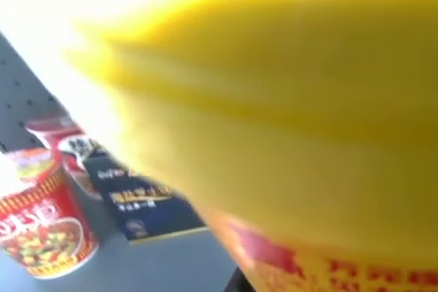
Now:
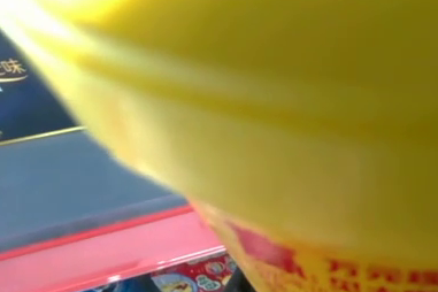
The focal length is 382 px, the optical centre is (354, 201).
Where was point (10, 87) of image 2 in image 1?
[160, 203]
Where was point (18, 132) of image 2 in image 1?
[156, 232]
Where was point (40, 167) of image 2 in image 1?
[169, 260]
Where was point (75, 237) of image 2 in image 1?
out of view
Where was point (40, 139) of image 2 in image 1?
[170, 238]
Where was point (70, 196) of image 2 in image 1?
[189, 286]
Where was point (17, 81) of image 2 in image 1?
[165, 199]
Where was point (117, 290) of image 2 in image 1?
out of view
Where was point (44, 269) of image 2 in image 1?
out of view
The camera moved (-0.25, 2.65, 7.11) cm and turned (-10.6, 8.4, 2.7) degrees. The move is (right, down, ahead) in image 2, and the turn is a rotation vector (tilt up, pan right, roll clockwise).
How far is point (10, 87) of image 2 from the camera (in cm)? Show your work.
Same point in image 1: (160, 203)
Lens distortion: small
With the camera's turn undone = (160, 203) rotated by (10.6, -8.4, -2.7) degrees = (78, 140)
Shift in x = 78 - 10 = 68 px
Pixels from centre = 78 - 354 = -276 px
Depth = (focal length * move right - pixels from centre * move ahead) / shift = (382 * (-0.25) - (-276) * 7.11) / 68 = (-95.5 - (-1962.36)) / 68 = 1866.86 / 68 = 27.5 cm
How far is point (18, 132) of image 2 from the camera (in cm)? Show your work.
Same point in image 1: (156, 232)
Lens distortion: small
With the camera's turn undone = (156, 232) rotated by (10.6, -8.4, -2.7) degrees = (79, 172)
Shift in x = 79 - 18 = 61 px
Pixels from centre = 79 - 354 = -275 px
Depth = (focal length * move right - pixels from centre * move ahead) / shift = (382 * (-0.25) - (-275) * 7.11) / 61 = (-95.5 - (-1955.25)) / 61 = 1859.75 / 61 = 30.5 cm
